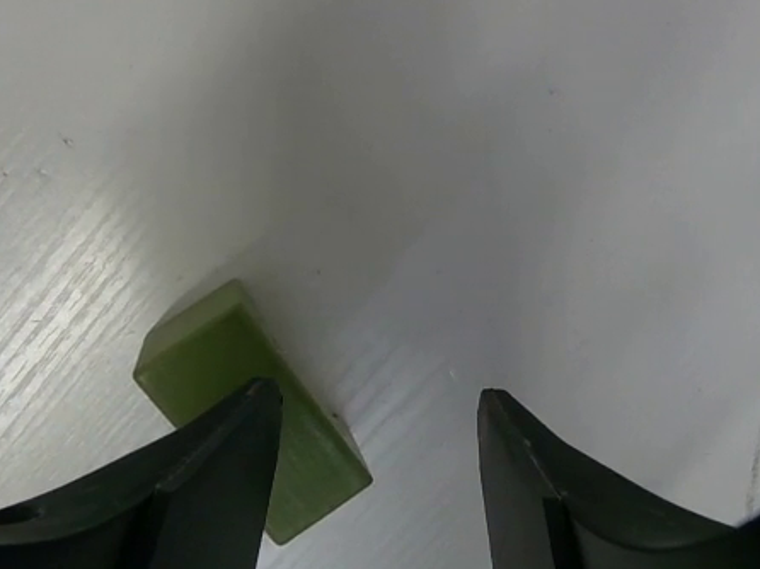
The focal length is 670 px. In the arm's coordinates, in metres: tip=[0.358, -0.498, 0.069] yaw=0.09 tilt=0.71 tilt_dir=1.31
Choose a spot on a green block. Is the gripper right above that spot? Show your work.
Green block: pixel (203, 351)
Where the gripper would land: (338, 347)
Gap right in the image ≈ -0.036 m
Gap up in the image ≈ 0.009 m
Image right, in the arm's axes = (cos(yaw), sin(yaw)) = (cos(0.09), sin(0.09)) = (0.996, 0.090)
Image up, in the arm's axes = (-sin(yaw), cos(yaw)) = (-0.090, 0.996)
Move = gap right × image right + gap up × image up = -0.036 × (0.996, 0.090) + 0.009 × (-0.090, 0.996) = (-0.037, 0.006) m
Target = tip + move = (0.358, -0.498) + (-0.037, 0.006) = (0.321, -0.492) m
Distance to move = √((-0.037)² + 0.006²) = 0.037 m
Lined up (within 0.02 m)? 0.037 ≥ 0.02, so no
